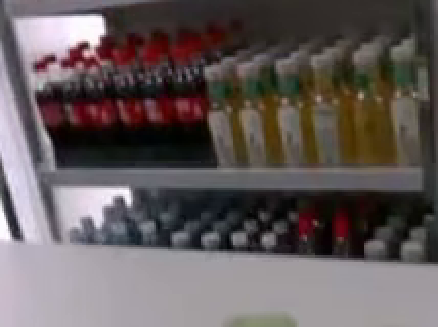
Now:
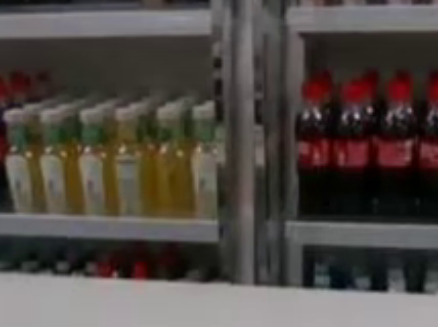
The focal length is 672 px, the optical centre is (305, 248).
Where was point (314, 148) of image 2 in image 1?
out of view
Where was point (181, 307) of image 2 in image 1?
[400, 289]
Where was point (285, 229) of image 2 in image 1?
out of view
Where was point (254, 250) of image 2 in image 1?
out of view
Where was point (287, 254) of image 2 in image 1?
out of view
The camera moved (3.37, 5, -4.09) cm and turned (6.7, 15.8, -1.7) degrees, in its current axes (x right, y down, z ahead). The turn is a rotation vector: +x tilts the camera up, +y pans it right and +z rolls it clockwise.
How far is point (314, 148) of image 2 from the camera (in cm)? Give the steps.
In image 1: out of view, so can't triangulate
Depth by eye ≈ 114.8 cm
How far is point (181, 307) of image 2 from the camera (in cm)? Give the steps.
In image 1: (400, 289)
Lens distortion: small
Corrected for the turn = (400, 289) rotated by (-6.7, -15.8, 1.7) degrees = (211, 369)
Disparity in y = 369 - 307 = 62 px
Pixels from centre = 369 - 248 = 121 px
Depth = (focal length * move down - pixels from centre * move ahead) / disparity = (672 * 5 - 121 * (-4.09)) / 62 = (3360 - (-494.89)) / 62 = 3854.89 / 62 = 62.2 cm
